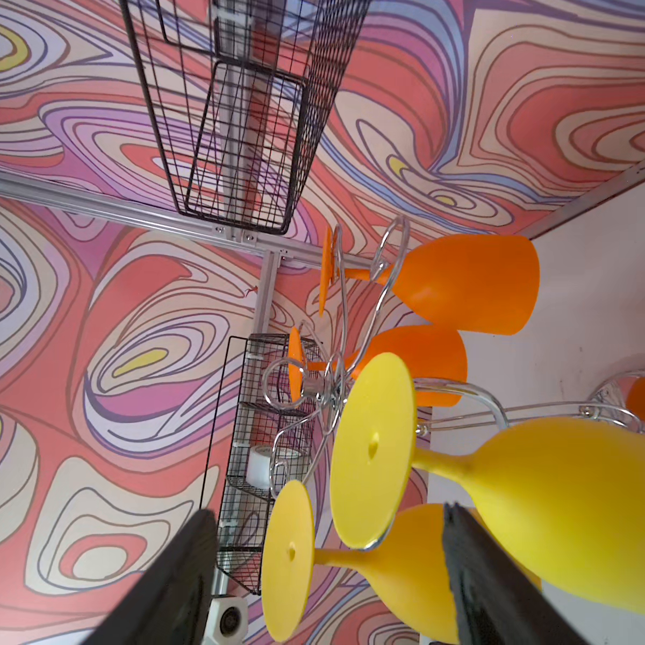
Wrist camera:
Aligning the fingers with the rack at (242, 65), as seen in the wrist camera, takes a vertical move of 136 mm up.
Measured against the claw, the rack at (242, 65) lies left.
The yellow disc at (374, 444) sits 158 mm from the camera.
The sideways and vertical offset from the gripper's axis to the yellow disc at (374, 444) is 24 mm to the right and 29 mm down.
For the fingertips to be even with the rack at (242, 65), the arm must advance 339 mm.
